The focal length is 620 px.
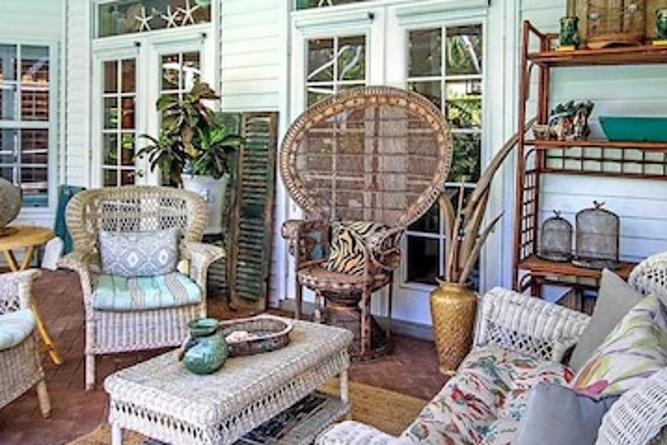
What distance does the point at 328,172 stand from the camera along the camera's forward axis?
4.05 metres

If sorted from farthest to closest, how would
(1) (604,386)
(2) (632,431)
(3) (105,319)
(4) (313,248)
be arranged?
(4) (313,248) → (3) (105,319) → (1) (604,386) → (2) (632,431)

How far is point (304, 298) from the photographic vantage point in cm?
461

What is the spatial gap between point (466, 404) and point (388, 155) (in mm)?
2164

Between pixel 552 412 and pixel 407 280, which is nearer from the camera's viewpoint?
pixel 552 412

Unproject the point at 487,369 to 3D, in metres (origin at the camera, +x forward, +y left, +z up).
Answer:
(2.17, -0.54, -0.51)

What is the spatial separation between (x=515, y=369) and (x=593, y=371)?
2.27ft

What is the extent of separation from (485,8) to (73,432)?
3.20 meters

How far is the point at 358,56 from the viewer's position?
4292mm

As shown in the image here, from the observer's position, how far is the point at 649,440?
1.13m

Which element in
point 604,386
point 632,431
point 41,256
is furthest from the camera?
point 41,256

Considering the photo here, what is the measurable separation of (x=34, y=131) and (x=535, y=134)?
5.01m

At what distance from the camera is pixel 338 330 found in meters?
2.59

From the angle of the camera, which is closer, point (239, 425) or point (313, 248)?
point (239, 425)

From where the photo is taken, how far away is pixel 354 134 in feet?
13.0

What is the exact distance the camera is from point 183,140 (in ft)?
14.3

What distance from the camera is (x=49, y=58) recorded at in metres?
6.03

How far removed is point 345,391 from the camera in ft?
8.39

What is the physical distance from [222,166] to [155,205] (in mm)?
744

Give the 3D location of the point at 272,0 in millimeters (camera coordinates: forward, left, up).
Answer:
(4572, 458, 1689)

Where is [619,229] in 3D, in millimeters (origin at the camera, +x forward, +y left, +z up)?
(3335, -1559, -35)

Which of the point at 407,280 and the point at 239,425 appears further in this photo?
the point at 407,280

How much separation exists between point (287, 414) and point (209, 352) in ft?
1.67
